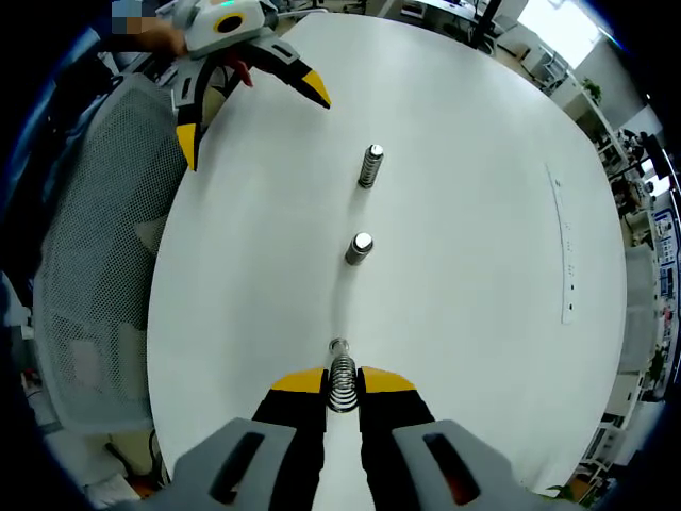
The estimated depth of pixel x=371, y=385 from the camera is 8.6 cm.
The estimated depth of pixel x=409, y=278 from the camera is 21.2 cm.
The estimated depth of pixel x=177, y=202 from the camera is 20.5 cm.
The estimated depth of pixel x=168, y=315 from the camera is 18.5 cm.
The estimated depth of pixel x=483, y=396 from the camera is 19.6 cm.
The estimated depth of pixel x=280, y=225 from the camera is 21.0 cm.
